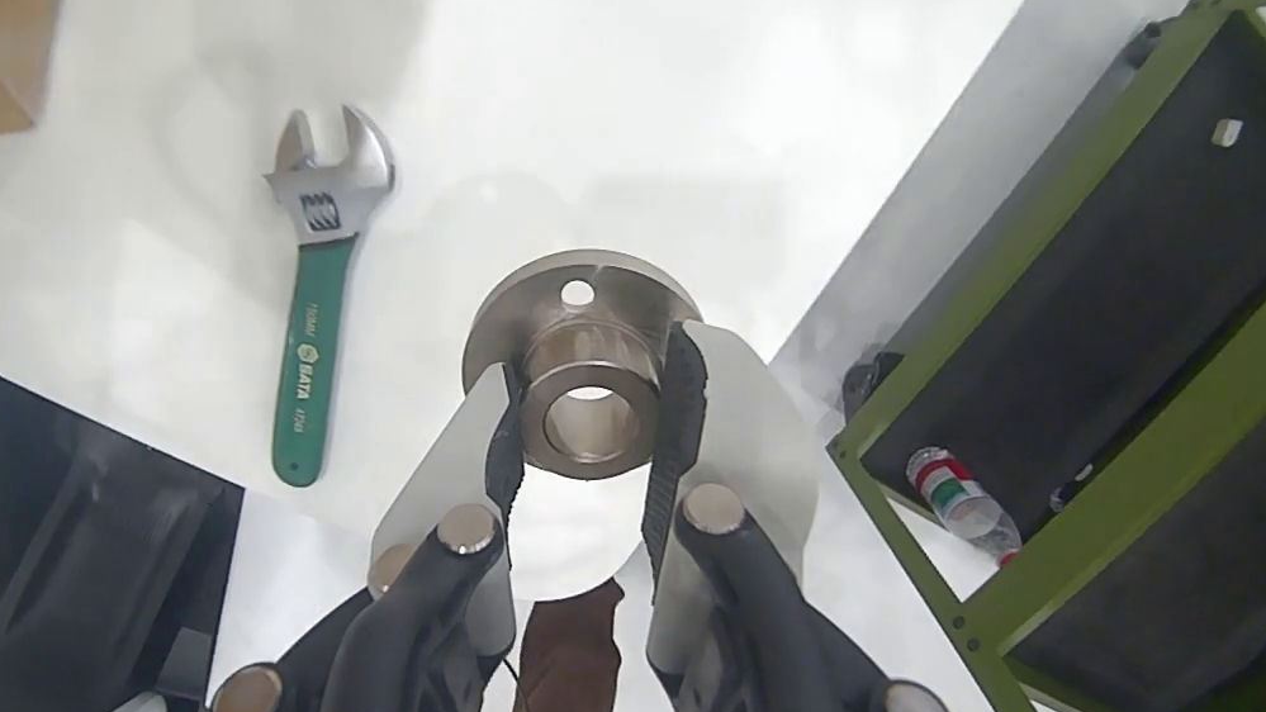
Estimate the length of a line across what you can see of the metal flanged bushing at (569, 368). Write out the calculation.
Actual span: about 4.8 cm
Opposite edges: (535, 466), (610, 252)
Apparent span = sqrt((610 - 535)^2 + (466 - 252)^2) = 227 px
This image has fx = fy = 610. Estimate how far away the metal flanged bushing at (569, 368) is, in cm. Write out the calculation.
Depth = focal length * actual span / apparent span = 610 * 4.8 / 227 = 12.9 cm
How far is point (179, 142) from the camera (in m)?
0.211
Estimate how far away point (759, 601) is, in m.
0.075
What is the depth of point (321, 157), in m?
0.211
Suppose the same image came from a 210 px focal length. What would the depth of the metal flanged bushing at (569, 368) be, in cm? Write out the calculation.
Depth = focal length * actual span / apparent span = 210 * 4.8 / 227 = 4.4 cm
